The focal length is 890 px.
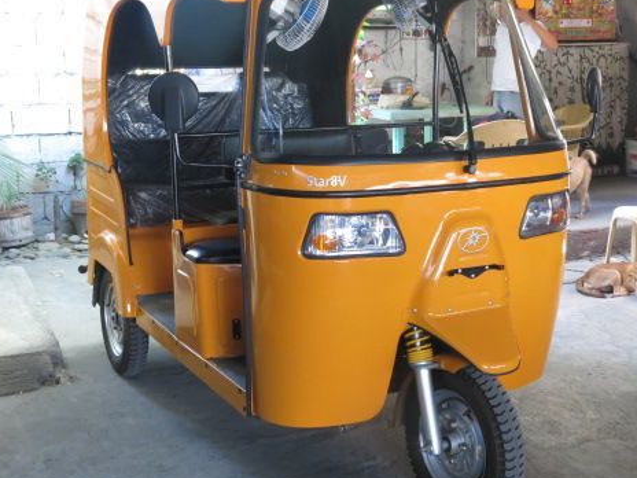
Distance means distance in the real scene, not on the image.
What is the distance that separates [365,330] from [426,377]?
0.32m

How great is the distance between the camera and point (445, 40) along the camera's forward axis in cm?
394

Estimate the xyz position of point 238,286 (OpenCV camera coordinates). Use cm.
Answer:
(-36, 21, 403)

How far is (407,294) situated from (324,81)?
2.37m

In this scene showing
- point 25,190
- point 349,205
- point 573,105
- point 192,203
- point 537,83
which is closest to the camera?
point 349,205

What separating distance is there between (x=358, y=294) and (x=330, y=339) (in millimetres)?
204

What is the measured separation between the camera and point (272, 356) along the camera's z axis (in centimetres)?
348

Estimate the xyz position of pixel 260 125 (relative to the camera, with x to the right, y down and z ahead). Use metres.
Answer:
(-0.23, -0.45, 3.53)

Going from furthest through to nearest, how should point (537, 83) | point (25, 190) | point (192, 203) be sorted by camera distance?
point (25, 190), point (192, 203), point (537, 83)

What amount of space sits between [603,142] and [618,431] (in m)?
7.96

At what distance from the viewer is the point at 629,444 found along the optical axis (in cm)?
431

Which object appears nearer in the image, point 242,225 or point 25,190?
point 242,225

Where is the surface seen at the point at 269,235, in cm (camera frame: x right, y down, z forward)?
(-18, -1, 338)

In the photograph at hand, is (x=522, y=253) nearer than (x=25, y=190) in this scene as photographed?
Yes

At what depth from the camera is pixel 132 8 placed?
16.8 feet

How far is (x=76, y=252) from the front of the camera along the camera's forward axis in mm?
8481

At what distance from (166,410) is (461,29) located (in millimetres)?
2539

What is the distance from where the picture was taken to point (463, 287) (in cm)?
347

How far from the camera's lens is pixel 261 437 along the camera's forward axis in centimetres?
450

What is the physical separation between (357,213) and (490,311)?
2.27 feet

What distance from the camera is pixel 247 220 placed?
3.52 metres

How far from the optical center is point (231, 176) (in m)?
4.73

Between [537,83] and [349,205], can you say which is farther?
[537,83]
